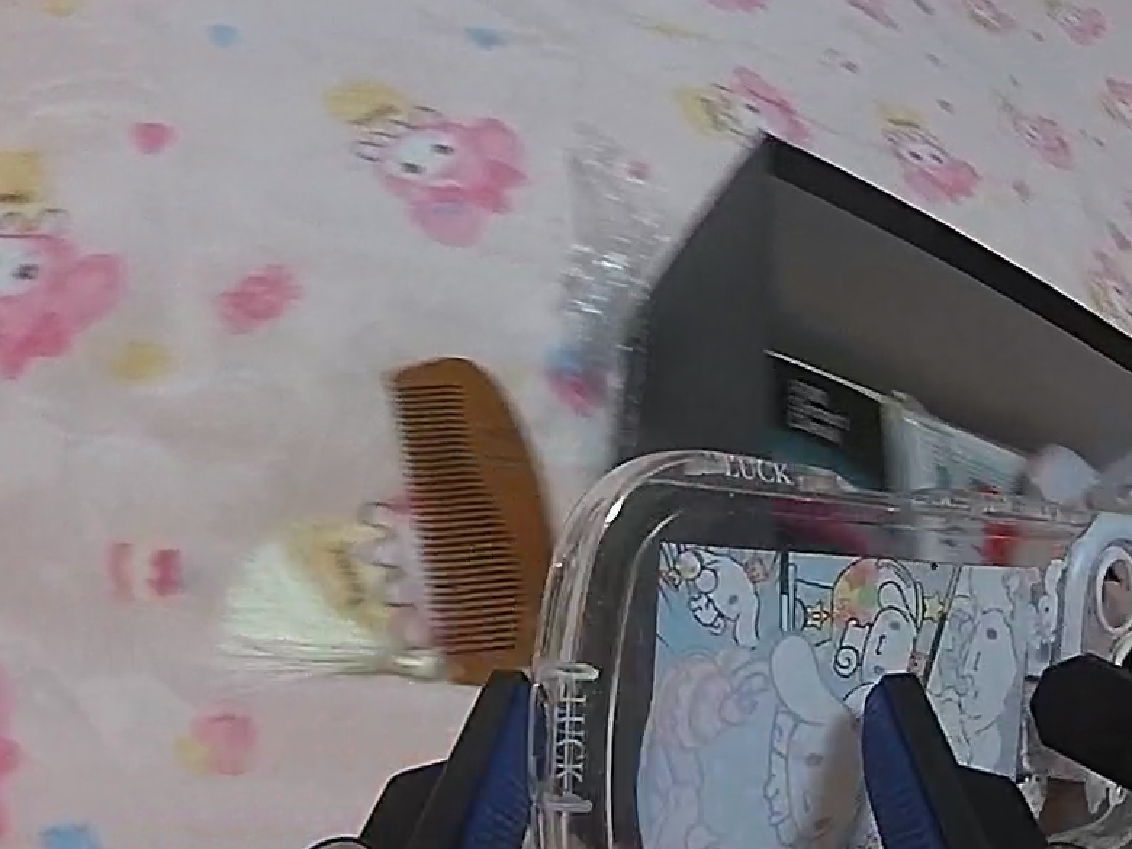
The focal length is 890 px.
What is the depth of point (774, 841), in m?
0.123
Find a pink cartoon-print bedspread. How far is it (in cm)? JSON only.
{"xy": [124, 3], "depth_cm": 30.1}
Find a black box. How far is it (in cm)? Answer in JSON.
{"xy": [936, 308], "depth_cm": 39.6}
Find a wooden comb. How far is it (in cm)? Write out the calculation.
Position in the image: (472, 482)
Opposite edges: (414, 528), (546, 505)
Size in the image = sqrt((546 - 414)^2 + (528 - 505)^2) = 134 px
Real size ≈ 4.8 cm
Distance from the camera = focal length * real size / size in the image = 890 * 4.8 / 134 = 31.9 cm
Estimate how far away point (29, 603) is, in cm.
21.0
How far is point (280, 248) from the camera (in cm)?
31.0
